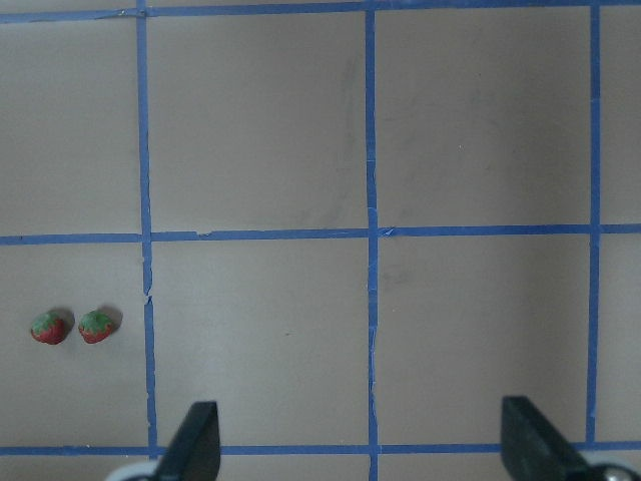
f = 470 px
**Question:** Under 0.2 meters from the camera, the spot at pixel (522,46)?
(a) No (b) Yes
**Answer:** a

**Question:** What's the depth of the spot at pixel (413,359) in this frame?
(a) 0.122 meters (b) 0.249 meters (c) 0.506 meters
**Answer:** c

**Question:** What's the depth to the spot at pixel (255,391)?
(a) 0.510 meters (b) 0.280 meters
**Answer:** a

